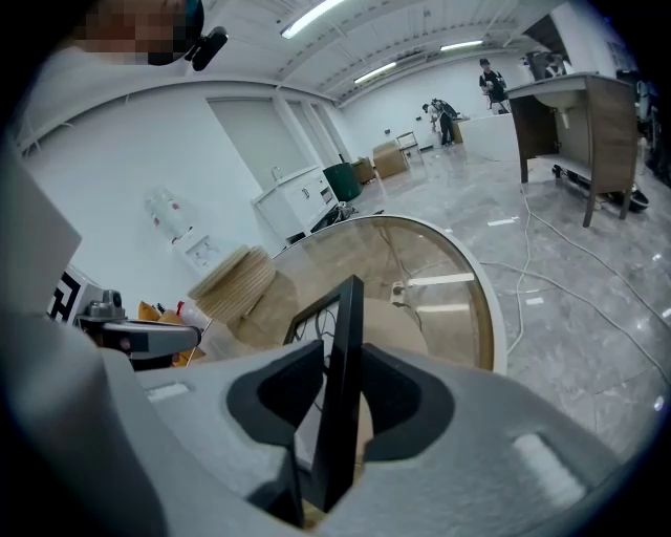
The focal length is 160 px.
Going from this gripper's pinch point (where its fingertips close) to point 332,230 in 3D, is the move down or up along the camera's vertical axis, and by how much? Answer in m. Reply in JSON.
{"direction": "up", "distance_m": 0.157}

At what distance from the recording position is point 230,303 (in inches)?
11.19

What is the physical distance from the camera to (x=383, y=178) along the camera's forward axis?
9.955ft

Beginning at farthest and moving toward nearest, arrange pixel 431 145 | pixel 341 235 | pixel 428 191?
pixel 431 145 > pixel 428 191 > pixel 341 235

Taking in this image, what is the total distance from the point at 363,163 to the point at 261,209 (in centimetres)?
256.1

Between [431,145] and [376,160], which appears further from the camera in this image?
[431,145]

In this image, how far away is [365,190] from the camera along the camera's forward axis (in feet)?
9.46

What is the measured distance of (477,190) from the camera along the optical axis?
1.07 meters

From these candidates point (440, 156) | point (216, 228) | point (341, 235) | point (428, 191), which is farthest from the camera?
point (440, 156)

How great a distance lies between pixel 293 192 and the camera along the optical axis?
1.63m

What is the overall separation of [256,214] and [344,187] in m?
1.56

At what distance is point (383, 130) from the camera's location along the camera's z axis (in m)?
4.21

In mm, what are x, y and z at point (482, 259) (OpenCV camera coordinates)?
(682, -25, 603)

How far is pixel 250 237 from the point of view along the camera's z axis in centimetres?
165.7

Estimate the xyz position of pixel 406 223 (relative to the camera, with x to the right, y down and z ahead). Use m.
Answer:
(0.132, -0.080, 0.294)

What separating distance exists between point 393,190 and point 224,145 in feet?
7.49

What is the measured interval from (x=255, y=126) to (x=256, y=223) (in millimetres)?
1753

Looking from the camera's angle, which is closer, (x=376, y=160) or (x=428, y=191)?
(x=428, y=191)

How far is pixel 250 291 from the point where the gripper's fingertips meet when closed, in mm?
276

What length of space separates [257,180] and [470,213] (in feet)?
7.89

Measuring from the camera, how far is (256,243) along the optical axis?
171.6cm

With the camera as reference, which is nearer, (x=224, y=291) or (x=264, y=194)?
(x=224, y=291)

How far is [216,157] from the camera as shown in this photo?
1326 millimetres

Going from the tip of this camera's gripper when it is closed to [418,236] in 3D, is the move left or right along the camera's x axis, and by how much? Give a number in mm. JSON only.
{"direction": "right", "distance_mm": 150}

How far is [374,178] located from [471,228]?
3190mm

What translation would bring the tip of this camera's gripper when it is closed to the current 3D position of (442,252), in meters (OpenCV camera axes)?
(0.158, -0.071, 0.100)

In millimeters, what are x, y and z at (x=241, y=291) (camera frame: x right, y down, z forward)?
(-202, 55, 298)
